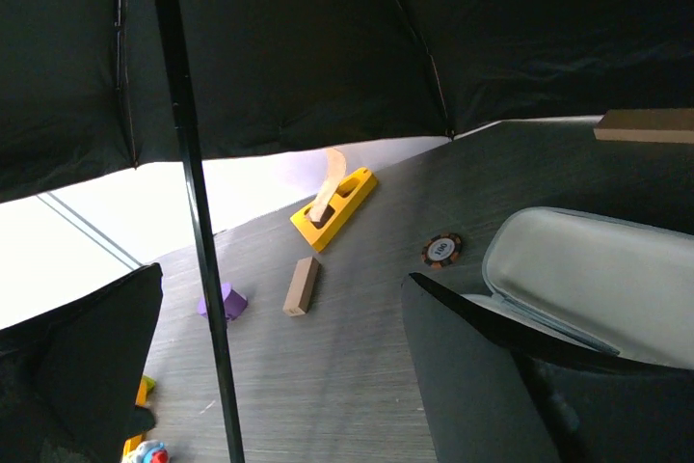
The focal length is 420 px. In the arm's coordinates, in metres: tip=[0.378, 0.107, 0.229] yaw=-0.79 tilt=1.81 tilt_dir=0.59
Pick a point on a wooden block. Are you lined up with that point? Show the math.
Wooden block: at (661, 125)
Spot straight below the gripper: below the image
Offset right in the image ≈ 0.230 m
Offset up in the image ≈ 0.208 m
Image right, in the arm's axes = (cos(yaw), sin(yaw)) = (cos(-0.79), sin(-0.79)) = (0.704, -0.710)
Image up, in the arm's axes = (-sin(yaw), cos(yaw)) = (0.710, 0.704)
Move = offset right × image right + offset up × image up = 0.230 × (0.704, -0.710) + 0.208 × (0.710, 0.704) = (0.310, -0.017) m
Goal = tip + move = (0.378, 0.107) + (0.310, -0.017) = (0.688, 0.090) m
Length of the move = √(0.310² + (-0.017)²) = 0.310 m
Lined up (within 0.02 m)? 0.310 ≥ 0.02, so no
